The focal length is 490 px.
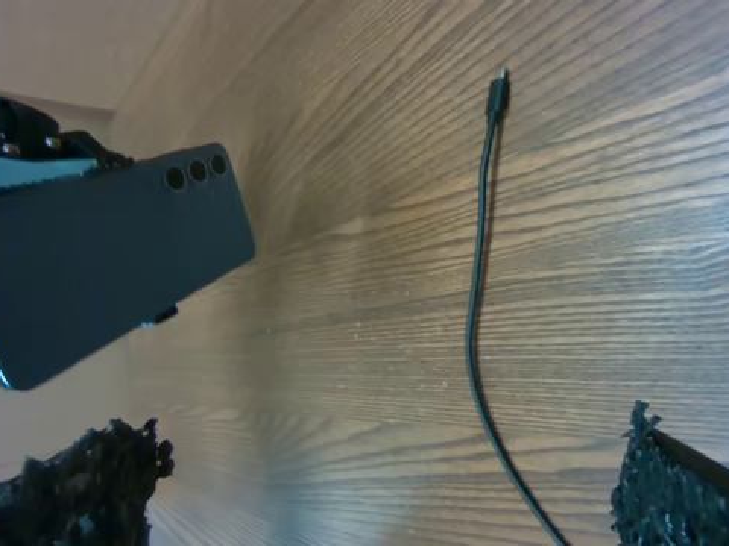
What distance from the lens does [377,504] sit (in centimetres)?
39.9

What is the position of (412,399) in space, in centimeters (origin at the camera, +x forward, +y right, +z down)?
(36.2, 3.6, 9.3)

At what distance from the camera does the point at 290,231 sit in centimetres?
48.0

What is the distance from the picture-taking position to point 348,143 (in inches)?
15.95

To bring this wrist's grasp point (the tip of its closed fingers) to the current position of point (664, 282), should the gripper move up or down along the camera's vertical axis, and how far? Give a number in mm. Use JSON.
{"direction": "up", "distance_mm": 30}

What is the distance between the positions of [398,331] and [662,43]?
24.1 centimetres

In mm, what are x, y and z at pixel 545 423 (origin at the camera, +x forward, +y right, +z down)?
(278, 105, 87)

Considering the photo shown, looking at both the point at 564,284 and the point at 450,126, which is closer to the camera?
the point at 564,284

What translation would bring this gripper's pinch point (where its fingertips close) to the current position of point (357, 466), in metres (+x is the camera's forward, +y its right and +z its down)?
(0.321, -0.010, 0.129)

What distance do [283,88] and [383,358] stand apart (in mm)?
279

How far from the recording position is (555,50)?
26.2cm

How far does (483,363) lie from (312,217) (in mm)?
216

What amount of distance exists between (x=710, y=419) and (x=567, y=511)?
3.86 inches

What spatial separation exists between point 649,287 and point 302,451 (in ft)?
1.179

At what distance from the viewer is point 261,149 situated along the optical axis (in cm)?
51.5

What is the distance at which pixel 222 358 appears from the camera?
61.7 centimetres

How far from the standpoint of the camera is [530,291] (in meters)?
0.282

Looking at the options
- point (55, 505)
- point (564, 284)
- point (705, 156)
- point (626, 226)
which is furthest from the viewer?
point (564, 284)

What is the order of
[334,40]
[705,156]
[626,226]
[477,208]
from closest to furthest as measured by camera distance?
[705,156] → [626,226] → [477,208] → [334,40]

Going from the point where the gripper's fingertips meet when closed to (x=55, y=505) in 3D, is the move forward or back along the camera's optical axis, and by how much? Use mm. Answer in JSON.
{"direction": "back", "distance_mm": 24}

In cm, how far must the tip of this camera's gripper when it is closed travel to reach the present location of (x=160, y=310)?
19.8

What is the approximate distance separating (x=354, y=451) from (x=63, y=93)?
2.710 ft

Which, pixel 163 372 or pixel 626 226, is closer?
pixel 626 226

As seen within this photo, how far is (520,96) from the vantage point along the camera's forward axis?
28.1 cm

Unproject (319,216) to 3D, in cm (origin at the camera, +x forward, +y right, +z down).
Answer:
(44.1, -3.9, -5.0)

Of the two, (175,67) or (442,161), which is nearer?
(442,161)

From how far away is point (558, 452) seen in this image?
273 millimetres
